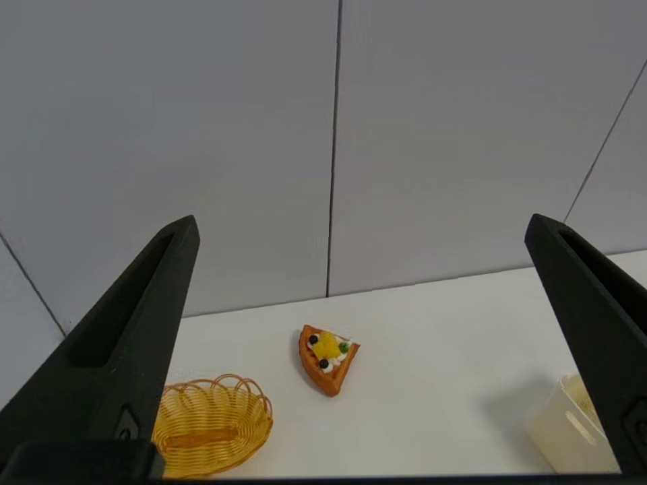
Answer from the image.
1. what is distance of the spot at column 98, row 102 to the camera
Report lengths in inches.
17.6 in
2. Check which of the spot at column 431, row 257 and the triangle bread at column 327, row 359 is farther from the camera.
the spot at column 431, row 257
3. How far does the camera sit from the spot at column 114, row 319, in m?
0.086 m
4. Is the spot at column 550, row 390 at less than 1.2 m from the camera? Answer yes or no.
yes
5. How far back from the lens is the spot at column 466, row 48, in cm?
48.7 cm
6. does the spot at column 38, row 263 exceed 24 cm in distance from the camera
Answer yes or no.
yes
